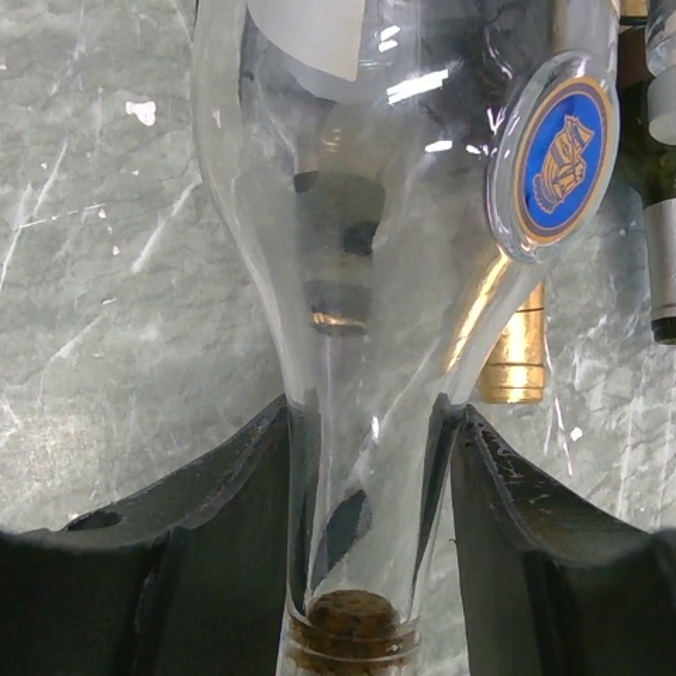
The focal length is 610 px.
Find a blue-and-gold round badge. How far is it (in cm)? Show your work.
Location: (562, 158)
Endpoints: (553, 242), (572, 79)
Apparent size = √((572 − 553)² + (242 − 79)²) = 164 px
Physical size ≈ 2.8 cm
Depth = focal length × physical size / apparent size = 610 × 2.8 / 164 = 10.4 cm
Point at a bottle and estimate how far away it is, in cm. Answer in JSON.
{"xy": [666, 169], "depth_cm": 29.4}
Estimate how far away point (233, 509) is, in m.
0.082
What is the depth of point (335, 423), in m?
0.116
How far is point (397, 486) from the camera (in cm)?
11.8
